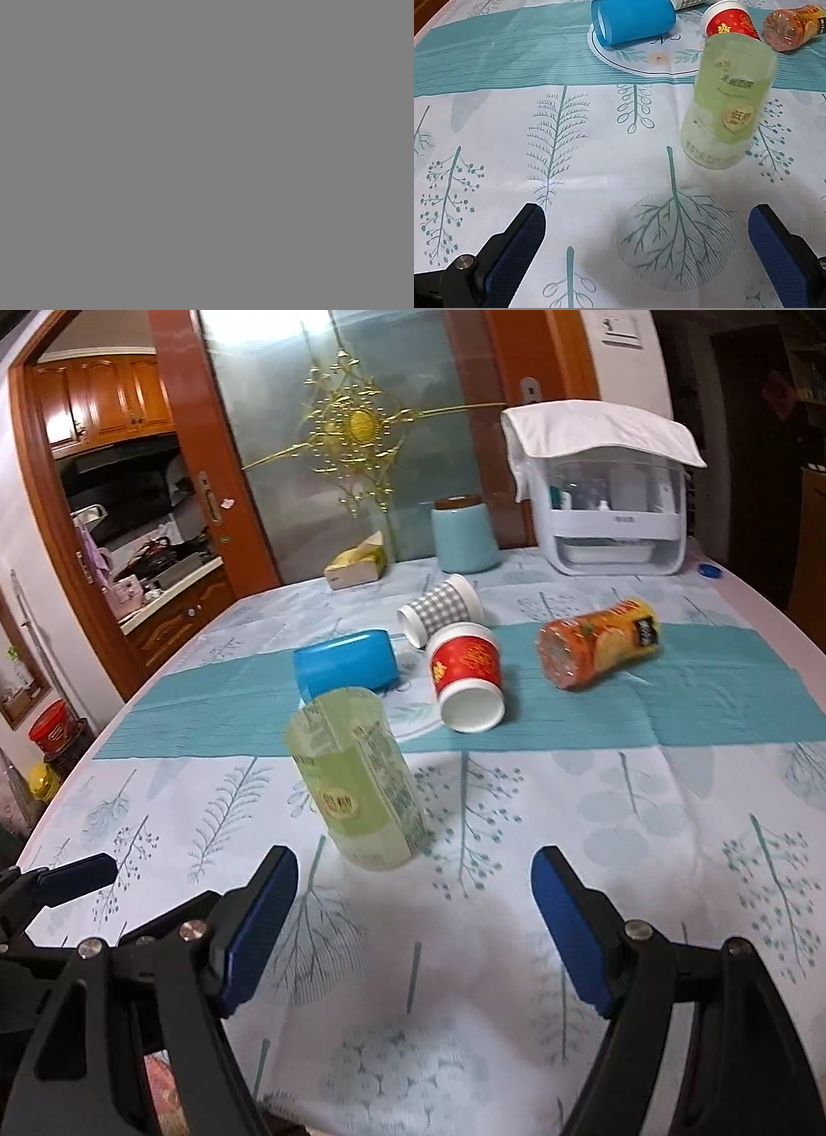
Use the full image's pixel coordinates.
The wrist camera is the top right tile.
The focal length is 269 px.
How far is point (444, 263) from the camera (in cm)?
17.0
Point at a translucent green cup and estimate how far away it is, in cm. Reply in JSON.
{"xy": [725, 100], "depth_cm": 17.3}
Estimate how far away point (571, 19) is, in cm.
39.4
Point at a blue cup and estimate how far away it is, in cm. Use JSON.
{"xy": [632, 19], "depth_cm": 31.0}
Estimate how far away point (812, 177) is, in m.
0.231
